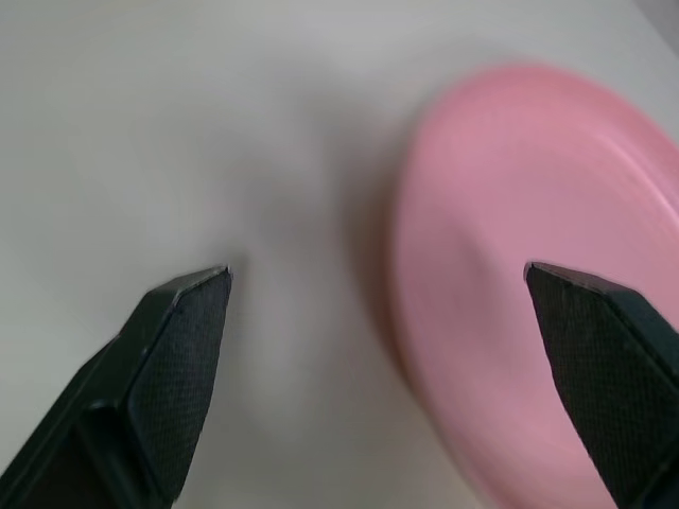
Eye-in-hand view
Q: Is it the point at 372,116 or the point at 553,351 that's farther from the camera?
A: The point at 372,116.
Q: I want to know how far the point at 193,284 is from the point at 604,296.
A: 7.4 cm.
Q: distance from camera to the point at 604,296?
A: 7.2 cm.
Q: farther from camera: the point at 253,381 or the point at 574,364?
A: The point at 253,381.
